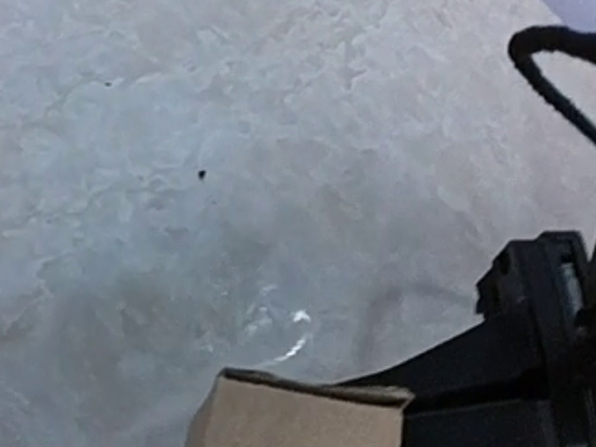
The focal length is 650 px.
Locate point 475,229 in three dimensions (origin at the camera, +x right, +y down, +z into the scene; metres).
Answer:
(0.113, 0.003, 0.405)

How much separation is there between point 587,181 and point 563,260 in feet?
1.077

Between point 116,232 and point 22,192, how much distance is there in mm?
51

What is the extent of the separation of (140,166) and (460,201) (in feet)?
0.670

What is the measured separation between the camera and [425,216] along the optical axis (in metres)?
0.394

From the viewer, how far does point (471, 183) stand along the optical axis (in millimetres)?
426

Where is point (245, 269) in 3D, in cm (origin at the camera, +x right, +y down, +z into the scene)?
(-2.6, 2.3, 32.7)

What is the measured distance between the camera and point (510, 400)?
0.594 feet

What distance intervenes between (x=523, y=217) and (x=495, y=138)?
0.066m

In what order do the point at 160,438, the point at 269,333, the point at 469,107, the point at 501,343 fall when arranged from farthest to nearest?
the point at 469,107
the point at 269,333
the point at 160,438
the point at 501,343

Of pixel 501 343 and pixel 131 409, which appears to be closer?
pixel 501 343

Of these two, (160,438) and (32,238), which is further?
(32,238)

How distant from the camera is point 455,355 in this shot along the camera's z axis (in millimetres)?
182

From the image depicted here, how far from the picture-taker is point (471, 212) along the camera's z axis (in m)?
0.412

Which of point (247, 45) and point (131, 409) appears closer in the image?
point (131, 409)

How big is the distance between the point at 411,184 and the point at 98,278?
20.3cm

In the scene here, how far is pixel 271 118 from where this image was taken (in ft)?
1.266

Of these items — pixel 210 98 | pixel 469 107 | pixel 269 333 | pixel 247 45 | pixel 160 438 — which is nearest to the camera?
pixel 160 438

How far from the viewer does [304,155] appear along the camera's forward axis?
38.0cm

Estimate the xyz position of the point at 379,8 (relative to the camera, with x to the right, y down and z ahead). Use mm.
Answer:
(67, -168, 492)

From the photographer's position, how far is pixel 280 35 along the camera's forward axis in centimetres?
42.9

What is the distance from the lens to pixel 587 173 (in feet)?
1.607

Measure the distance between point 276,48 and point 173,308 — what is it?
0.657 feet
